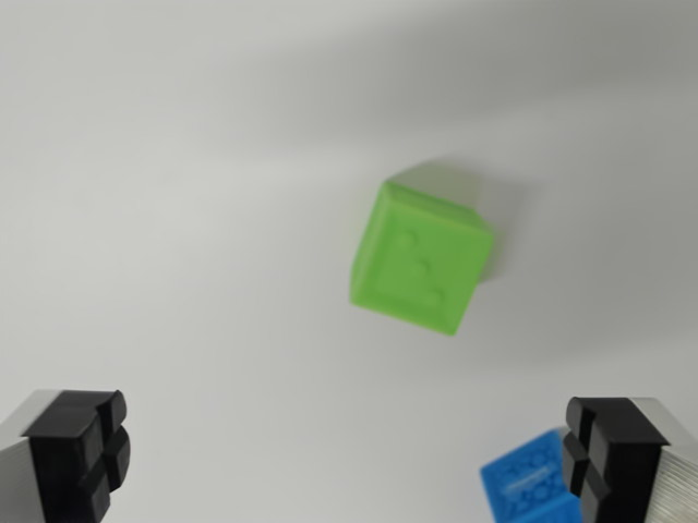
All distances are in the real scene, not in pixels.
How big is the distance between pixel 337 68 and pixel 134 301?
17.4 centimetres

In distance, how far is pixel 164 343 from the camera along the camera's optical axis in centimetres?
32.8

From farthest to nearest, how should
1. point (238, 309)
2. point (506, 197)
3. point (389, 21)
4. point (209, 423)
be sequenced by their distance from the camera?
point (209, 423) > point (238, 309) > point (506, 197) > point (389, 21)

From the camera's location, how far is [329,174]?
297 mm

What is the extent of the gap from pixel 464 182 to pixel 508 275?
59 millimetres

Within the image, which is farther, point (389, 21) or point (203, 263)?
point (203, 263)

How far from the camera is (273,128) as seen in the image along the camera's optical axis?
0.953ft

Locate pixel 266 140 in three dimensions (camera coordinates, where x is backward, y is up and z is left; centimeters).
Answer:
(-29.3, 6.5, 4.8)

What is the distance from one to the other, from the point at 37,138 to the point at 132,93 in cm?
5.8

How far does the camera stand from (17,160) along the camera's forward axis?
0.299 m

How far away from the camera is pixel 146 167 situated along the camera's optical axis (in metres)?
0.298

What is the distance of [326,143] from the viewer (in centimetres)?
29.2

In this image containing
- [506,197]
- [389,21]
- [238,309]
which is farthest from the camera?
[238,309]

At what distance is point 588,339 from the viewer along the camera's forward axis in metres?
0.321

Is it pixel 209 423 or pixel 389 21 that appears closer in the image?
pixel 389 21

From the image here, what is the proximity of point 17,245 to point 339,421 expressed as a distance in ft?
0.693

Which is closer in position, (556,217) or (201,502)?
(556,217)

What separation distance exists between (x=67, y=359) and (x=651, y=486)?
1.072 ft

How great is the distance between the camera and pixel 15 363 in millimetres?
334

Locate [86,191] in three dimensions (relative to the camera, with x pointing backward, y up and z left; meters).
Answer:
(-0.303, 0.039, 0.148)

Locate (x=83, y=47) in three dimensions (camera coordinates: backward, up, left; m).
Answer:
(-0.282, 0.110, 0.139)

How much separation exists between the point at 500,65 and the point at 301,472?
0.266 m

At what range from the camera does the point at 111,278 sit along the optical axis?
1.040 ft
